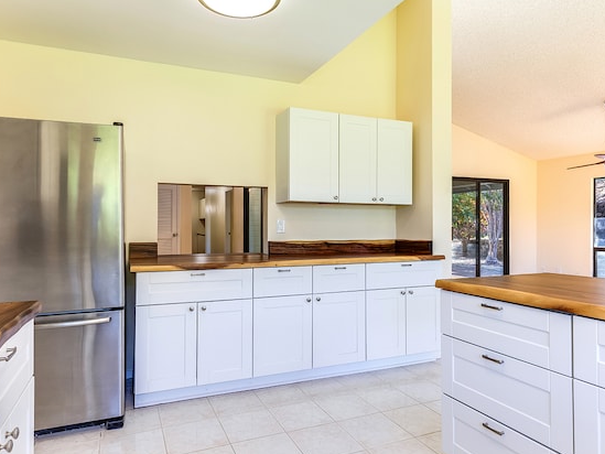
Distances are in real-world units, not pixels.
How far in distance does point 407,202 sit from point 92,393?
2.75 m

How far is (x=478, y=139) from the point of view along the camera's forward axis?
616cm

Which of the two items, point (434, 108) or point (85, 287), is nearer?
point (85, 287)

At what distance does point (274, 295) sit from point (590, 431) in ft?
5.94

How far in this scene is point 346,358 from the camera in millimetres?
2904

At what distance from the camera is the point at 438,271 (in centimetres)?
325

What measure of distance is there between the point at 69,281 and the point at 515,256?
6515 millimetres

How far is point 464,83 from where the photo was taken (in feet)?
15.4

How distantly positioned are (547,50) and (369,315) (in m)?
3.15

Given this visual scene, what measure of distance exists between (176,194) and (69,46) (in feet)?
4.01

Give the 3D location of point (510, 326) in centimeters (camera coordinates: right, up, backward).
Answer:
(79, -38, -151)

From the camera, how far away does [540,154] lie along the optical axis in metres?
6.45

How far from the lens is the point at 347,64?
3598 millimetres

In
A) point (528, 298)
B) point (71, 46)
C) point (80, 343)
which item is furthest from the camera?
point (71, 46)

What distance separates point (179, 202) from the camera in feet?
9.84

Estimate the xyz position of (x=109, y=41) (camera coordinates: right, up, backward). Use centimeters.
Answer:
(-129, 124, -257)

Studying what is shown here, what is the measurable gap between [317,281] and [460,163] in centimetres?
420

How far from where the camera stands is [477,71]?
4.41 m

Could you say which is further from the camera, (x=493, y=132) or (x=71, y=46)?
(x=493, y=132)

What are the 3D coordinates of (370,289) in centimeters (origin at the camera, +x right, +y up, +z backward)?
(52, -47, -297)

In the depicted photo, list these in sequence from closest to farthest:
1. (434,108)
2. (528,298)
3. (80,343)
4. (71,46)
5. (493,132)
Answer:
1. (528,298)
2. (80,343)
3. (71,46)
4. (434,108)
5. (493,132)

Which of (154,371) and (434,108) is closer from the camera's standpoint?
(154,371)

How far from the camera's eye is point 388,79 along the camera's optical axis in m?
3.78
